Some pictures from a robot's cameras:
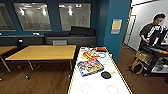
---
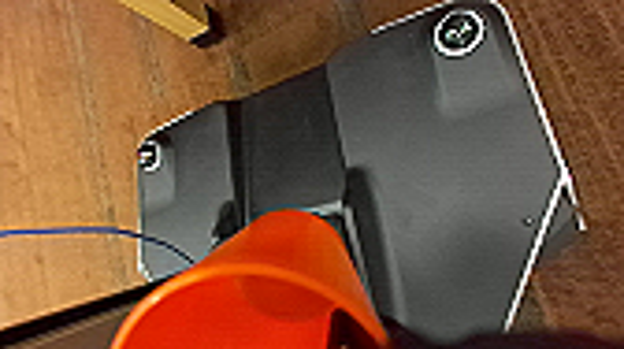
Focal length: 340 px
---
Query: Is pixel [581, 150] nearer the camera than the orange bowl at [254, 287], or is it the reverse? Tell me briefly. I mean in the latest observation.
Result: Should be the orange bowl at [254, 287].
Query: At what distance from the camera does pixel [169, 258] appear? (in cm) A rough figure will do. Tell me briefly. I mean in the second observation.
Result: It's 60 centimeters away.
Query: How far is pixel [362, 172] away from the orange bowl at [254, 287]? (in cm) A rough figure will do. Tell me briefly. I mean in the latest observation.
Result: The distance is about 31 centimeters.
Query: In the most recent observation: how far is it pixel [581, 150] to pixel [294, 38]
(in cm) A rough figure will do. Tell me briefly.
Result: Just about 64 centimeters.
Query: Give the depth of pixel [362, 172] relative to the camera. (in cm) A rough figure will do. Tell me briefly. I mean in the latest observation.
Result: Roughly 45 centimeters from the viewpoint.
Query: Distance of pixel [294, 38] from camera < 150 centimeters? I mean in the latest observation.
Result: yep
